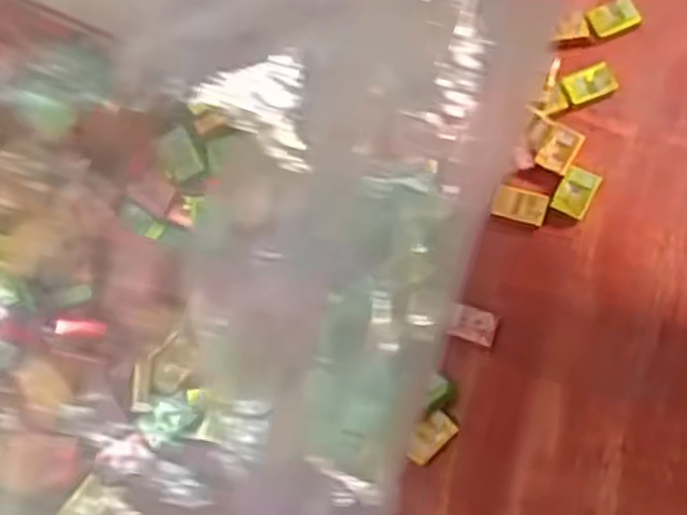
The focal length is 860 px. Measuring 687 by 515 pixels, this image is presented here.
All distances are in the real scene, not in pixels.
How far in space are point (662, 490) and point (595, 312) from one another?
0.09 m

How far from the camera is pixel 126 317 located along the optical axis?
1.293ft

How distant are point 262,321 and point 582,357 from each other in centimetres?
15.5

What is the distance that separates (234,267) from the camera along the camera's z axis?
1.328 ft

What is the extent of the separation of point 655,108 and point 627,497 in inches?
7.82

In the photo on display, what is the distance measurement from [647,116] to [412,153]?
13.1 centimetres

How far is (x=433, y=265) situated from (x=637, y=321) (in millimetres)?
104

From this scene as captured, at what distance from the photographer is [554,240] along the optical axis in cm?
42.7

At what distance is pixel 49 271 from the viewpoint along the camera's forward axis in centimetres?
38.6

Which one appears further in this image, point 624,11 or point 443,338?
point 624,11

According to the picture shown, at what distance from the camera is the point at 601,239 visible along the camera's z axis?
1.403 ft

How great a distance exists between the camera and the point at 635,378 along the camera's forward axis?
0.41 metres

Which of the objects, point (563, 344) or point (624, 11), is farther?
point (624, 11)

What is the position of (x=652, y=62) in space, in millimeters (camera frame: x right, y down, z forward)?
(162, -102, 455)

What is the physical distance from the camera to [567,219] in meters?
0.43

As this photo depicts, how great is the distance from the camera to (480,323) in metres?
0.41

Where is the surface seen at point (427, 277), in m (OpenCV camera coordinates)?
(0.040, 0.010, 0.415)

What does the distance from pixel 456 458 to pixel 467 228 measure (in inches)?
4.34

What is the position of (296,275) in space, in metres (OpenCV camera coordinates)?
(-0.022, 0.009, 0.409)

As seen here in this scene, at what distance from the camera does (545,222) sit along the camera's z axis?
1.408 ft
